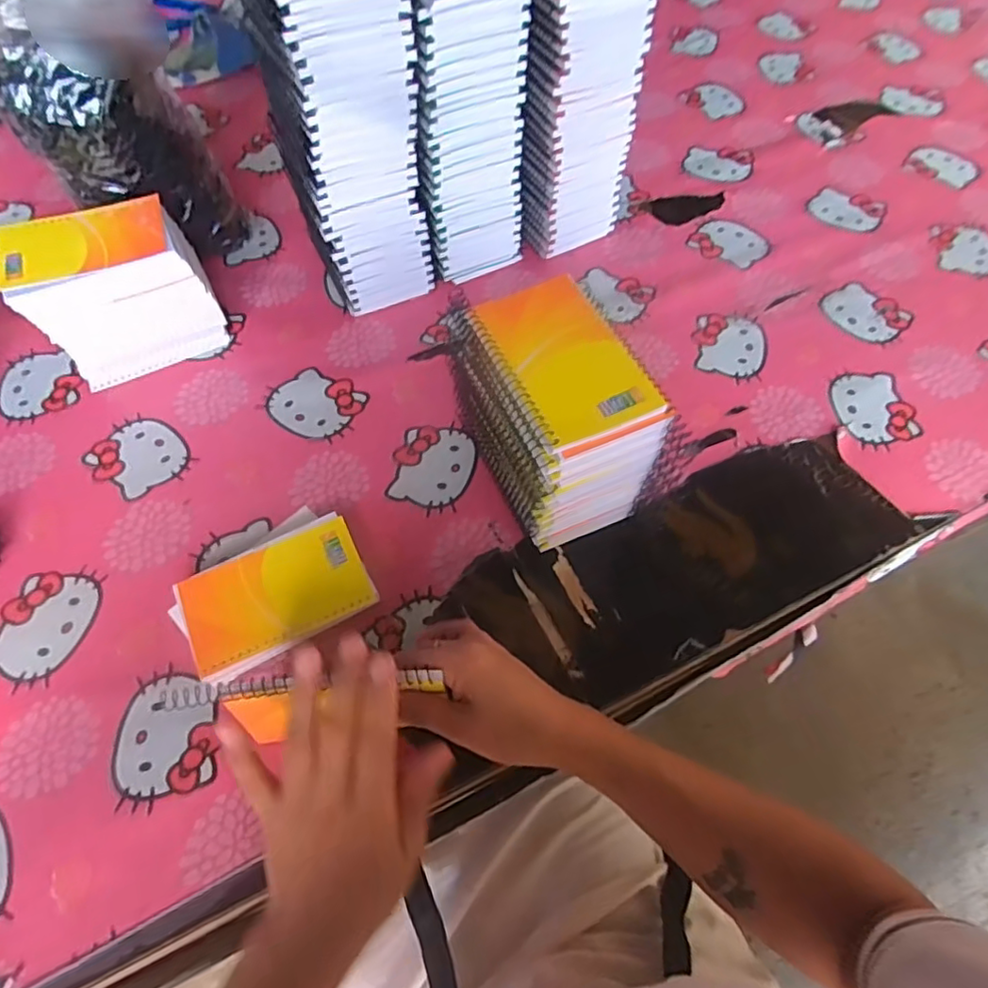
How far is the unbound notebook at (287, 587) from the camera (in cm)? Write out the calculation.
Endpoints: (187, 640), (362, 559)
Physical size ≈ 14.4 cm
Size in pixels = √((362 - 187)² + (640 - 559)²) = 193 px
Focal length ≈ 620 px
Depth = focal length × physical size / size in pixels = 620 × 14.4 / 193 = 46.3 cm
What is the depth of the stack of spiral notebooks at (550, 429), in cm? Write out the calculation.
Endpoints: (506, 296), (623, 519)
Physical size ≈ 18.7 cm
Size in pixels = √((623 - 506)² + (519 - 296)²) = 252 px
Depth = focal length × physical size / size in pixels = 620 × 18.7 / 252 = 46.0 cm
